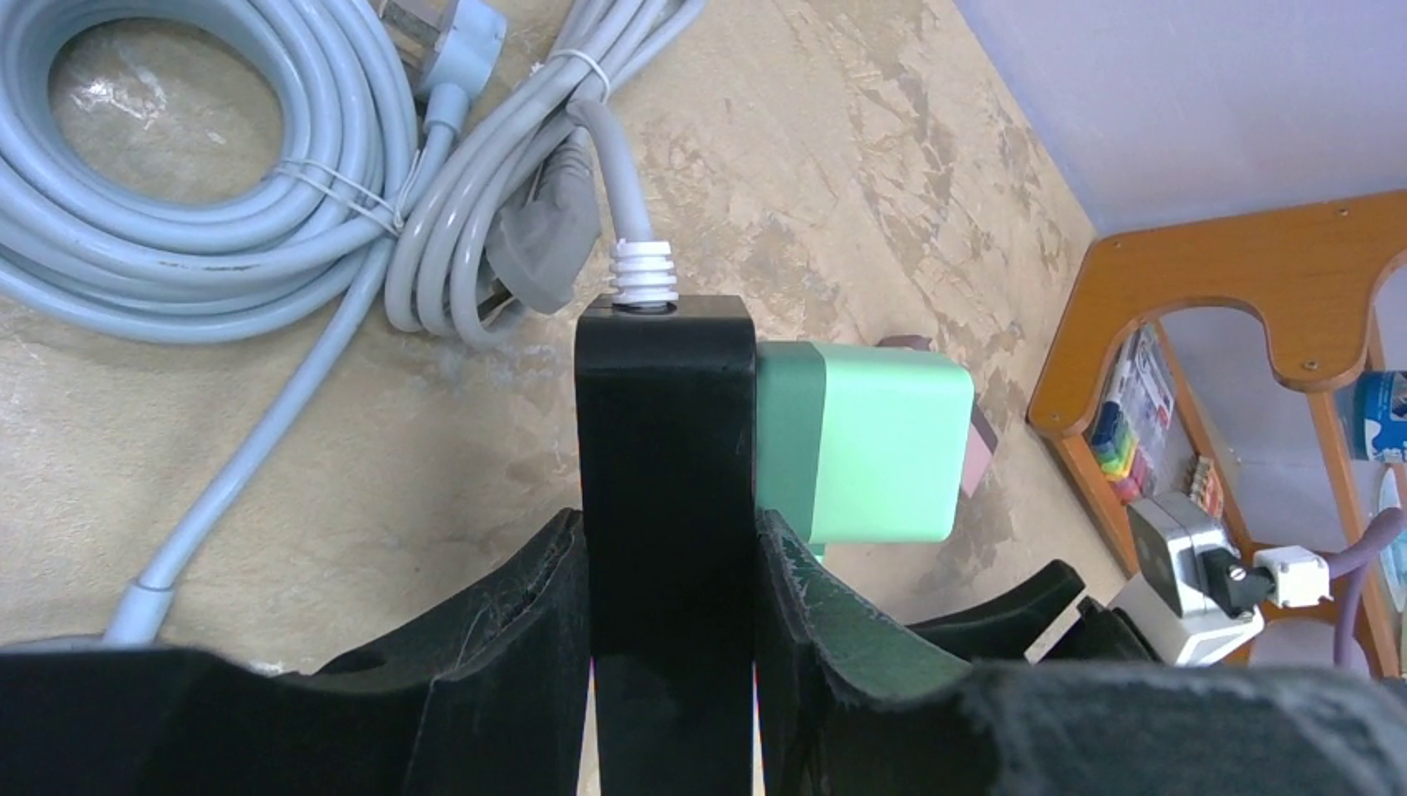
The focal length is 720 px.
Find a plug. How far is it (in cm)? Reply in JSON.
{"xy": [545, 232], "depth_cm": 21.7}
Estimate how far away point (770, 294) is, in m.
0.34
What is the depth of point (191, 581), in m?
0.20
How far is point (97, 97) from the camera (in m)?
0.18
